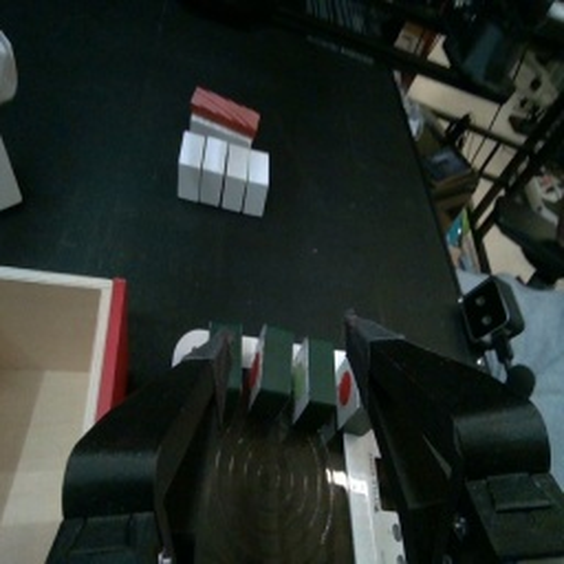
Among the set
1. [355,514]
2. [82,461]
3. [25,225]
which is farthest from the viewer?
[25,225]

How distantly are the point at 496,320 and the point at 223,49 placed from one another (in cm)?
43.3

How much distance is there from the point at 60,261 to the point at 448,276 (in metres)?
0.40

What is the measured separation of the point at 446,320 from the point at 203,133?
0.31 meters

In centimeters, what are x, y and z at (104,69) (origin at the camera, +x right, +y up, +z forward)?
(-20.9, 19.1, 40.2)

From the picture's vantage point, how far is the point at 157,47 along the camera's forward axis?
17.67 inches

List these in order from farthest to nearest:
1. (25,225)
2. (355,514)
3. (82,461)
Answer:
(25,225)
(355,514)
(82,461)

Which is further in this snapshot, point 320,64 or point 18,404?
point 320,64

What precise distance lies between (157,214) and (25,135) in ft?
0.46

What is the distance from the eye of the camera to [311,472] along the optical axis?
0.786 ft

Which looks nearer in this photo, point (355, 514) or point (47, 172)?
point (355, 514)

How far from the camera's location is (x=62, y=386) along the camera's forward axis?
0.763ft

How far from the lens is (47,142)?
0.33 m

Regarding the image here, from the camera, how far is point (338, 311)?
1.129ft

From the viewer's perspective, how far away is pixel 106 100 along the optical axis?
38.2cm

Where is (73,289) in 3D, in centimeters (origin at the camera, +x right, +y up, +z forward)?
(-10.8, -0.2, 17.8)

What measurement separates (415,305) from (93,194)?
0.34 meters

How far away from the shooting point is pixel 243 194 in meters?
0.35

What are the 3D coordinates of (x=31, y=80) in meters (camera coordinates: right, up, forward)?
(-0.267, 0.164, 0.364)

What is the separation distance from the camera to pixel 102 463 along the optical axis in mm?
70

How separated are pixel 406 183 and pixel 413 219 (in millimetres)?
50

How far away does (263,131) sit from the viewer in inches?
17.12

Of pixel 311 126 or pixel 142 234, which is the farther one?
pixel 311 126
